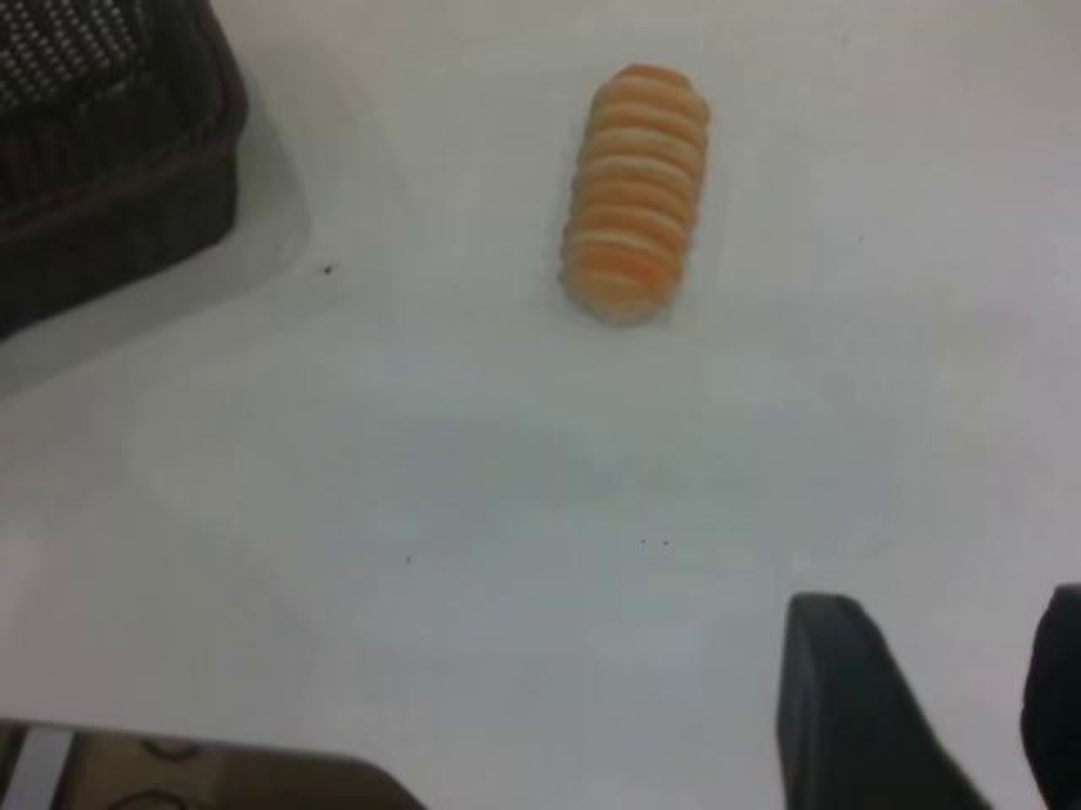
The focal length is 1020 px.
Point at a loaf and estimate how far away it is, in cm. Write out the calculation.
Pixel: (634, 189)
Opposite edges: (573, 183), (698, 205)
Apparent span = √((698 - 573)² + (205 - 183)²) = 127 px
True span ≈ 6.3 cm
Distance = focal length × true span / apparent span = 1020 × 6.3 / 127 = 50.6 cm
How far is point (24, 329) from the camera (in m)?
0.54
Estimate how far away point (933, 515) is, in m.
0.45
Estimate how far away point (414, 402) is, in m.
0.50
